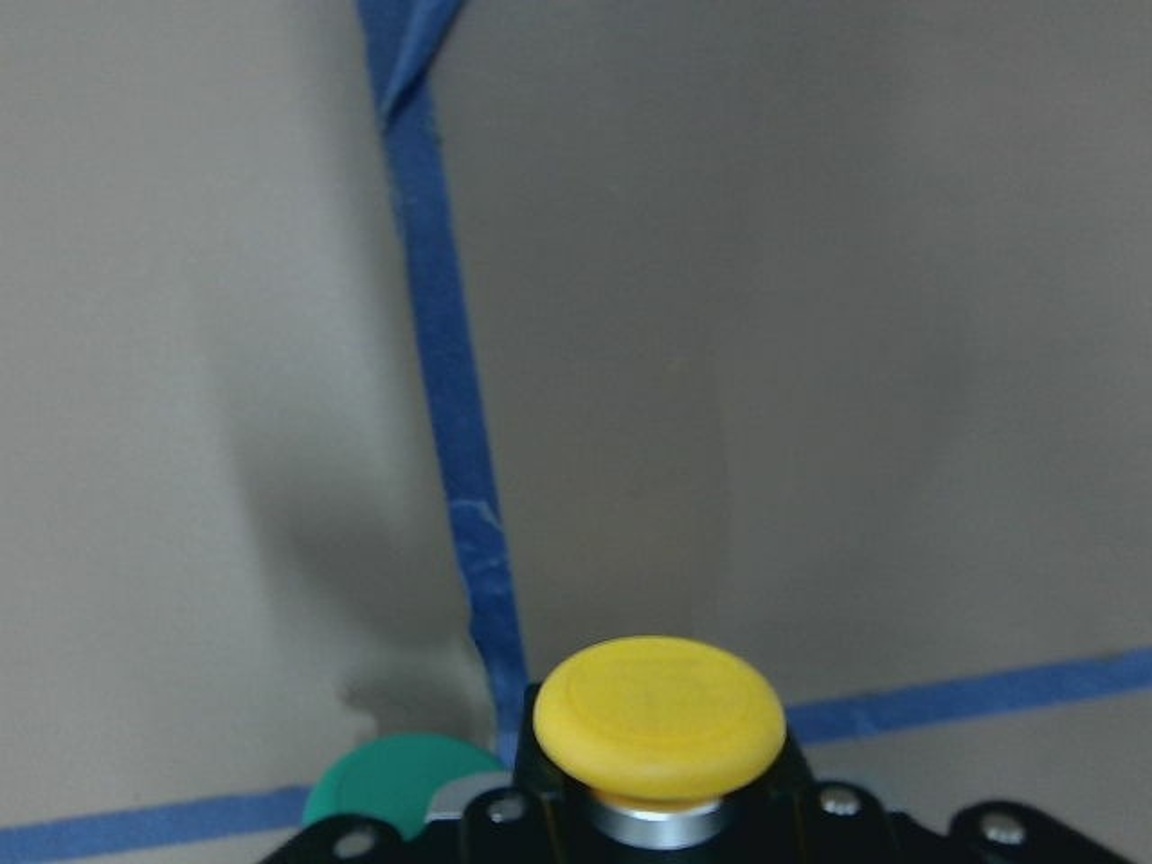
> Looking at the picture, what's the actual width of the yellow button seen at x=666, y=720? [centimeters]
roughly 3.9 cm
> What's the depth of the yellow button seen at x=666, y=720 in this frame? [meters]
Roughly 0.132 m.
